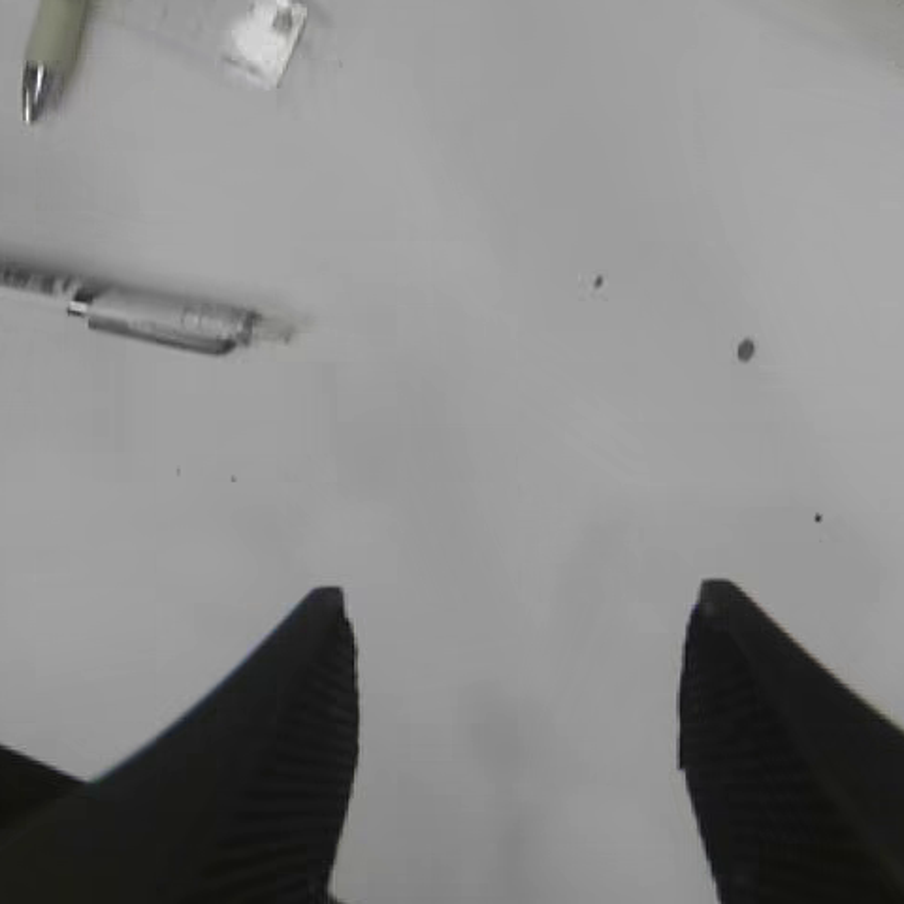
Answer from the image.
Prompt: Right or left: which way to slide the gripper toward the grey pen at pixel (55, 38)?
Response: left

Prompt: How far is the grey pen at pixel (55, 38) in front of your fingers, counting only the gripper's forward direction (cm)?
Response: 18.2 cm

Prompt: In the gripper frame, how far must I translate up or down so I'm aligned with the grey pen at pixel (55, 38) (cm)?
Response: up: 6.2 cm

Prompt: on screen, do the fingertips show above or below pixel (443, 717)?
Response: above

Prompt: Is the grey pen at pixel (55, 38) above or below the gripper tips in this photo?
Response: above

